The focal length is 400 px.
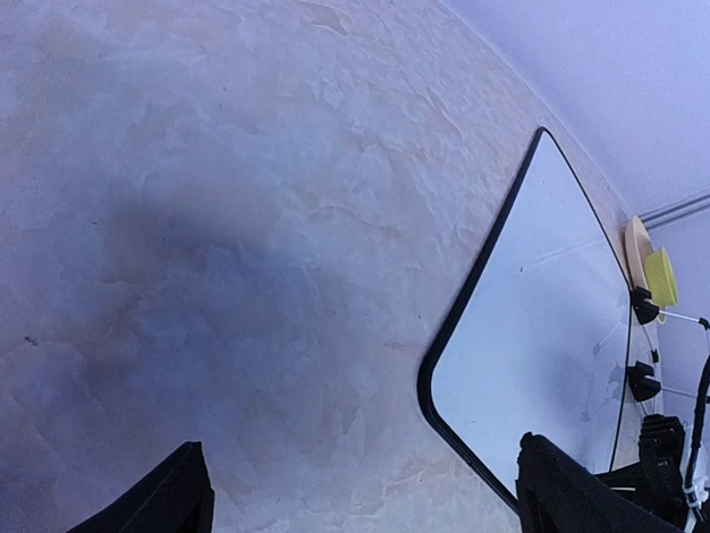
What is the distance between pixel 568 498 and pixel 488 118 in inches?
13.98

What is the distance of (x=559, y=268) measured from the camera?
0.352 meters

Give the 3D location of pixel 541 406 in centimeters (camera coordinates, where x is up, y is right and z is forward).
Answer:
(-10.7, 14.2, 27.1)

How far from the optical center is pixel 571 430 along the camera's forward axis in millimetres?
294

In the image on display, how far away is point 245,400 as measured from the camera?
146 mm

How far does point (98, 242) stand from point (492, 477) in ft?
0.812

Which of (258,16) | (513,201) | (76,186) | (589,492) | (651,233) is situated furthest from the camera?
(651,233)

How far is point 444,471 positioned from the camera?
197 mm

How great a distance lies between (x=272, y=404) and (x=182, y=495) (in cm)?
7.5

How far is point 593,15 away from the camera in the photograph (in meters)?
0.388

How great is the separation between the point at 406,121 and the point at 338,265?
130mm

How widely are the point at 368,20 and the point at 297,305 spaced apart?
24.0 centimetres

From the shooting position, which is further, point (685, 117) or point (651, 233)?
point (651, 233)

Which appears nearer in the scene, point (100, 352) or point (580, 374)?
point (100, 352)

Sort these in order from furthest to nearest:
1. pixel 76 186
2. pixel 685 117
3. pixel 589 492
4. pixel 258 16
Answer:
pixel 685 117 → pixel 258 16 → pixel 76 186 → pixel 589 492

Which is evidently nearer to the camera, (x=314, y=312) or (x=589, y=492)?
(x=589, y=492)

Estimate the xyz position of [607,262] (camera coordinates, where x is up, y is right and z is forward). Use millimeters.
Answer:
(5, 342, 470)

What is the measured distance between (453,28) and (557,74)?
0.218 m

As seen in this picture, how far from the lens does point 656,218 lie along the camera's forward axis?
73.9cm

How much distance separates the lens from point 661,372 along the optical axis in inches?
25.32

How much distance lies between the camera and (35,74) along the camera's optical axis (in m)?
0.120

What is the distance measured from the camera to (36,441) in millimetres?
94

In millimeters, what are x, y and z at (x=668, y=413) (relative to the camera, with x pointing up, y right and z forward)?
(-297, 633, 597)
